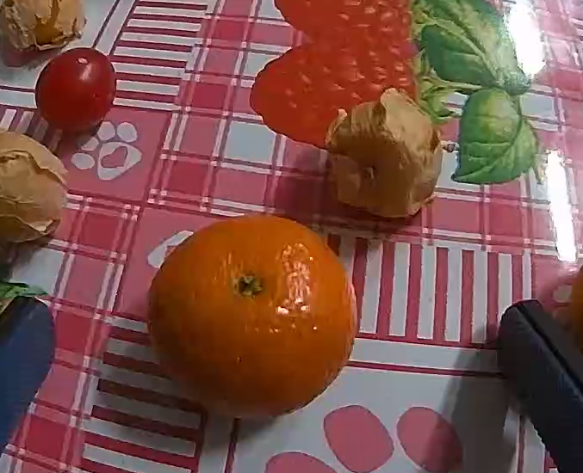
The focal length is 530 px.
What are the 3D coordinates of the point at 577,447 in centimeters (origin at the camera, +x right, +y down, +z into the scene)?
(4.9, 3.9, 7.8)

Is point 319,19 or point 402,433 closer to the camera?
point 402,433

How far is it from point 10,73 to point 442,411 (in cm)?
15.3

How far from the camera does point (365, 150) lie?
4.40 inches

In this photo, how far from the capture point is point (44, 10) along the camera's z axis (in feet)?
0.435

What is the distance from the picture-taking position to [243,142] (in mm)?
136

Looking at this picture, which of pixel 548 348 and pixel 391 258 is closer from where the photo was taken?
pixel 548 348

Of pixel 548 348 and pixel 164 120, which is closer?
pixel 548 348

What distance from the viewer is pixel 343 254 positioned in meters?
0.125

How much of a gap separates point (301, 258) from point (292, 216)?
0.036m

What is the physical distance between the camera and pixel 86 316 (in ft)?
0.381

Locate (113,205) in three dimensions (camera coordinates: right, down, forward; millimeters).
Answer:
(-44, -7, 127)

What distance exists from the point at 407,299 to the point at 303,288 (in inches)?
1.54

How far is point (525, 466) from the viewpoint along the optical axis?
0.104 meters

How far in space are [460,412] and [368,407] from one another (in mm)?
21

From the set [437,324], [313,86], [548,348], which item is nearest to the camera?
[548,348]

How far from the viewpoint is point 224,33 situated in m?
0.151

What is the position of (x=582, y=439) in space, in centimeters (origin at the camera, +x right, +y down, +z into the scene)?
(4.9, 3.6, 7.7)

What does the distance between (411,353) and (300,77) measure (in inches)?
3.18

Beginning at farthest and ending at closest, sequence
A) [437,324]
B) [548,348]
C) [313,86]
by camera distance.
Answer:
1. [313,86]
2. [437,324]
3. [548,348]

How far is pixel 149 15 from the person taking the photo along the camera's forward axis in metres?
0.154

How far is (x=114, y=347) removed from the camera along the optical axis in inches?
4.48

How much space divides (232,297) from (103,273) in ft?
0.154
